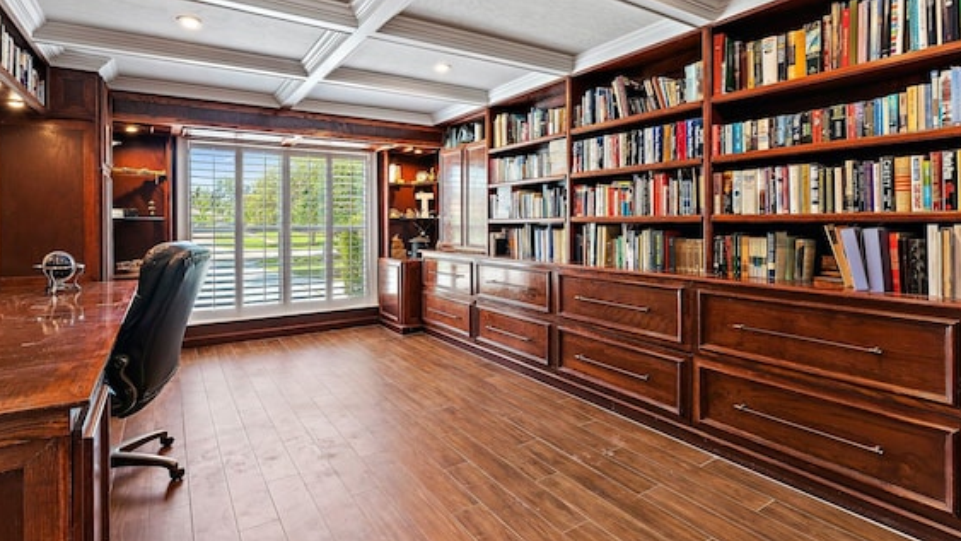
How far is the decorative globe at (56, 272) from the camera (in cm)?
279.1
